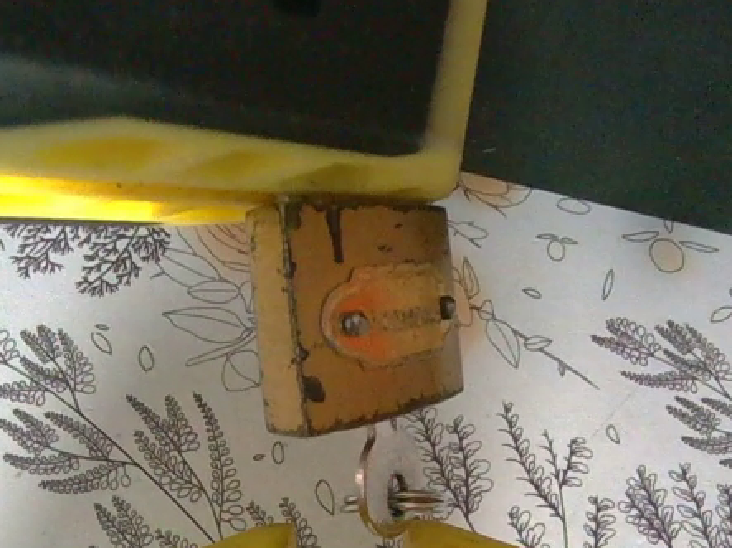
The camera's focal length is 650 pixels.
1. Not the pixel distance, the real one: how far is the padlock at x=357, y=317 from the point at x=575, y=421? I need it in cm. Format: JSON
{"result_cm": 9}
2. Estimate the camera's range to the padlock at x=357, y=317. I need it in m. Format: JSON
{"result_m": 0.07}
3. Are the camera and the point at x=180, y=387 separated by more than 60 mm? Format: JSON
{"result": true}
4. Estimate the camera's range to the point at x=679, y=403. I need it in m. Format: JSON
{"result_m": 0.15}
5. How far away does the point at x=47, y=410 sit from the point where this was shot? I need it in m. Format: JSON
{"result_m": 0.13}
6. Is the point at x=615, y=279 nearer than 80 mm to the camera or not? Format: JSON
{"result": false}
